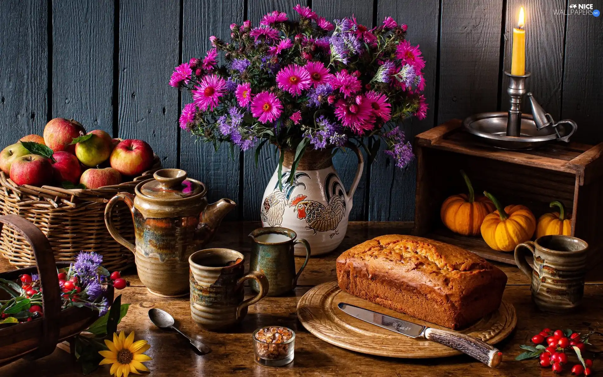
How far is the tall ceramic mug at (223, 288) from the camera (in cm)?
177.0
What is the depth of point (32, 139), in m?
2.01
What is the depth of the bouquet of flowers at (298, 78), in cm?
192.4
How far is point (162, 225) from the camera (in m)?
1.85
